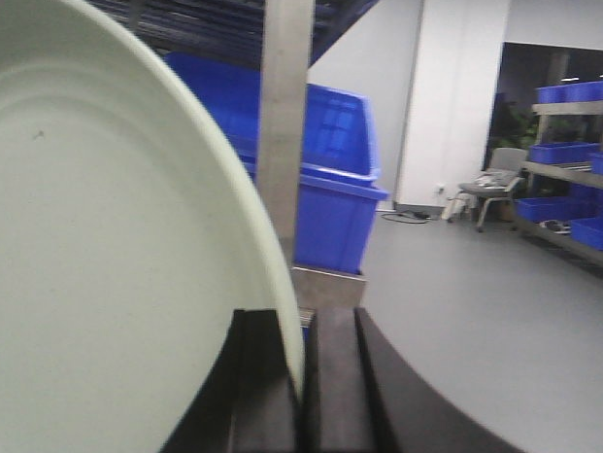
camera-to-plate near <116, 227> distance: 14.5 centimeters
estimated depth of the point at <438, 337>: 258.0 centimeters
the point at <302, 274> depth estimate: 79.7 centimeters
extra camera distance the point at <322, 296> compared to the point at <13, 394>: 65.2 centimeters
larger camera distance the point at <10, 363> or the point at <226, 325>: the point at <10, 363>
